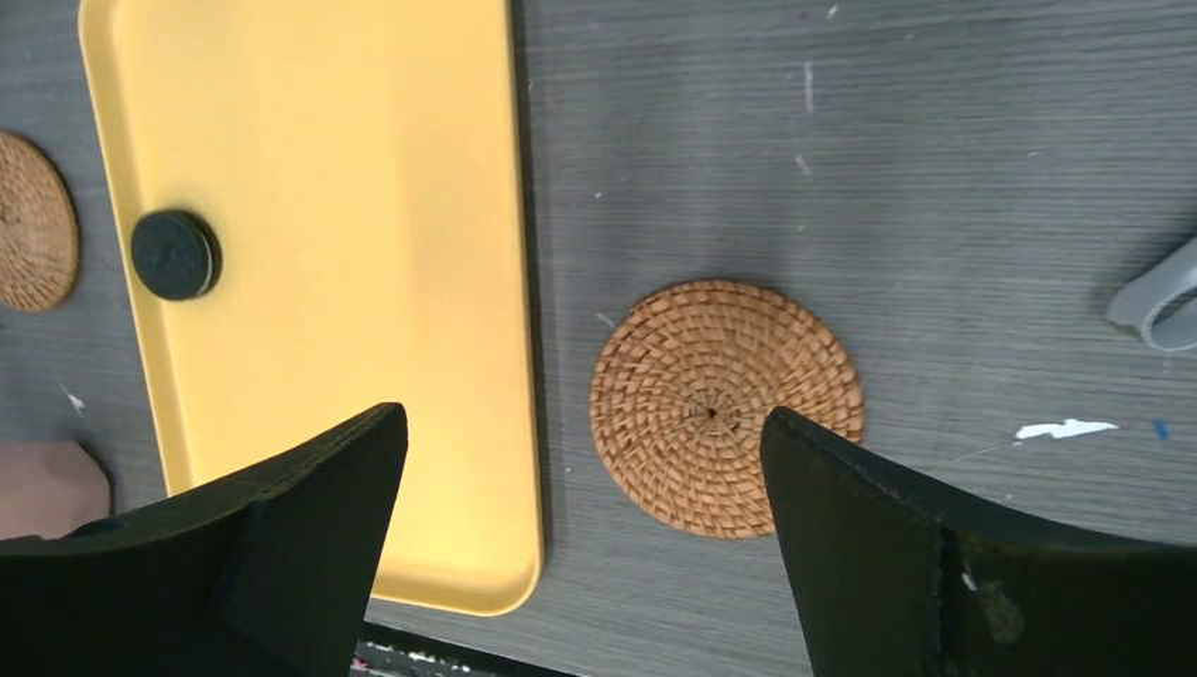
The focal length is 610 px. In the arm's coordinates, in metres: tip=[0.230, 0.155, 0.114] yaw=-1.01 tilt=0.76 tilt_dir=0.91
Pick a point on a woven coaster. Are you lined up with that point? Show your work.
Woven coaster: pixel (724, 406)
Where the gripper would land if lowered vertically: (660, 351)
Offset right in the picture ≈ 0.026 m
Offset up in the picture ≈ -0.021 m
Picture right, in the arm's axes = (cos(yaw), sin(yaw)) = (cos(-1.01), sin(-1.01)) = (0.532, -0.847)
Picture up, in the arm's axes = (-sin(yaw), cos(yaw)) = (0.847, 0.532)
Move = offset right × picture right + offset up × picture up = 0.026 × (0.532, -0.847) + (-0.021) × (0.847, 0.532) = (-0.004, -0.033) m
New position = tip + move = (0.230, 0.155) + (-0.004, -0.033) = (0.226, 0.122) m
Distance to move = √((-0.004)² + (-0.033)²) = 0.033 m
Lined up (within 0.02 m)? 0.033 ≥ 0.02, so no
